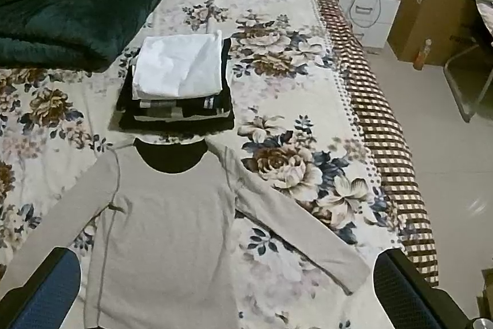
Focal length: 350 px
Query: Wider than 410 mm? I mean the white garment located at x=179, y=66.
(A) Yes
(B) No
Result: B
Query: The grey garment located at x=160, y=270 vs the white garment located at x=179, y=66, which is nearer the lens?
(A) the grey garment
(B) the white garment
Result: A
